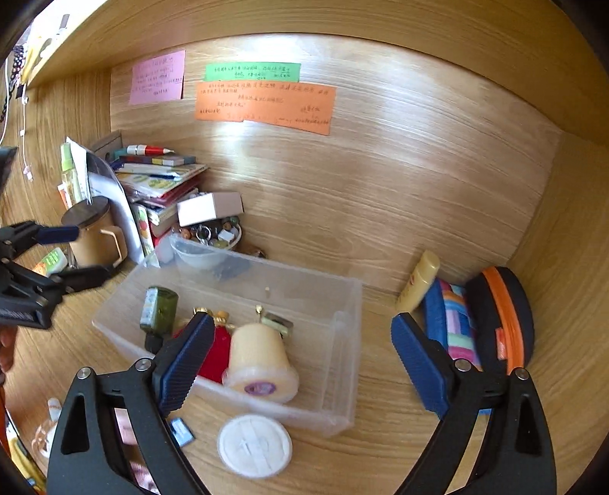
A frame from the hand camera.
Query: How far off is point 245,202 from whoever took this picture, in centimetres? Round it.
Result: Estimated at 36 cm.
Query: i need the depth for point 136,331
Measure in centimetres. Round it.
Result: Roughly 22 cm.
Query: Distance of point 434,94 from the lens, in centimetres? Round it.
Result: About 20 cm from the camera.
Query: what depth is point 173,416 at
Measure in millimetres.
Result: Its depth is about 167 mm.
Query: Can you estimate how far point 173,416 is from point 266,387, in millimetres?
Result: Approximately 112 mm.
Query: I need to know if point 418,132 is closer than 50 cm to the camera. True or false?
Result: true
